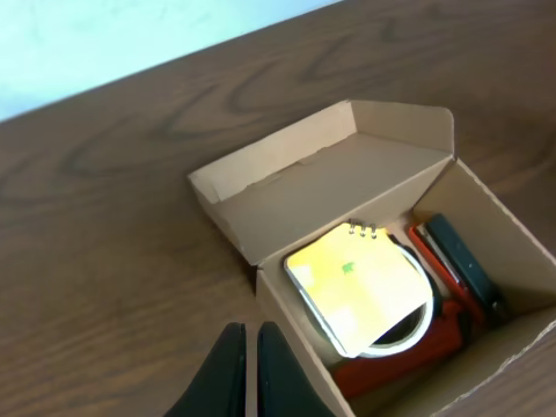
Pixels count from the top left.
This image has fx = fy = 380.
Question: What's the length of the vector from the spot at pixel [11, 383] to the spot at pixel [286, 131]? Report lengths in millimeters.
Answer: 348 mm

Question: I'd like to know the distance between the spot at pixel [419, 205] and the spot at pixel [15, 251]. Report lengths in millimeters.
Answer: 405 mm

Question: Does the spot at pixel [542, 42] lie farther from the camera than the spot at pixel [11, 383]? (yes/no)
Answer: yes

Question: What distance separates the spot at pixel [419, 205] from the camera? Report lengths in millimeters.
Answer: 378 mm

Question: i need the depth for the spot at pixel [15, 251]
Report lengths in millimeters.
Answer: 357 mm

